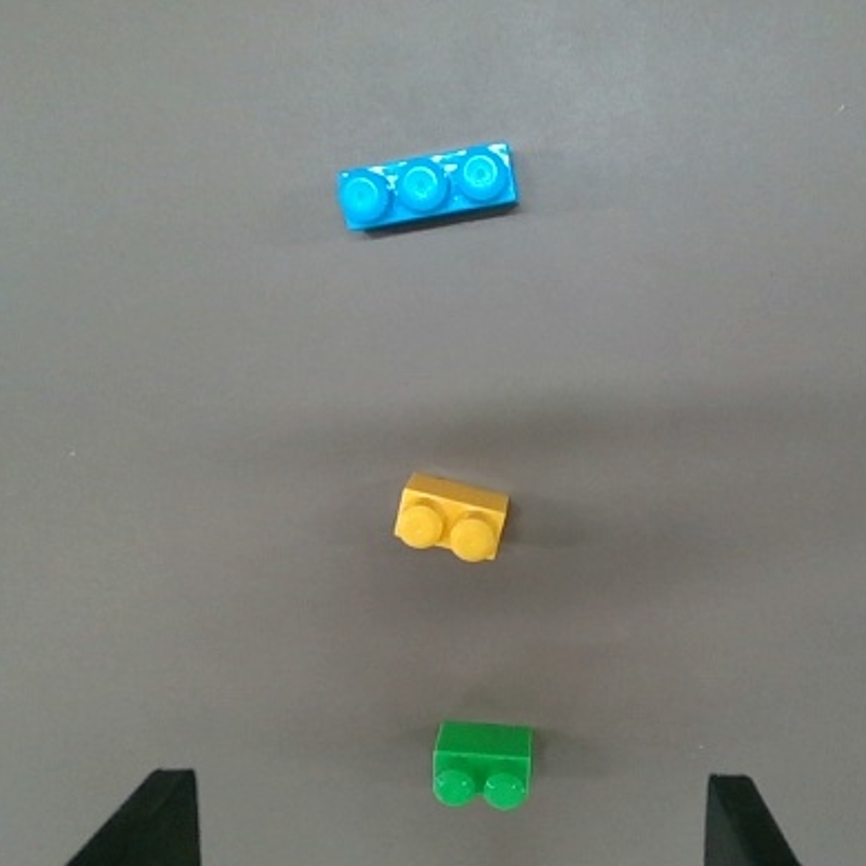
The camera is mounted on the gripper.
Question: To reach the blue three-stud brick @ column 427, row 189, how far do I go left or right, up or down, forward or back?
Answer: 3.4 cm left, 18.2 cm up and 30.3 cm forward

Question: How far forward must the end effector still travel before its fingertips come level with the yellow block?
Answer: 34.5 cm

Question: How far forward must the end effector still travel before its fingertips come level with the green two-stud brick @ column 482, row 762?
Answer: 37.8 cm

Question: which direction should the robot hand go, and how much, to face the yellow block straight on
Answer: 2.4 cm left and 0.2 cm up

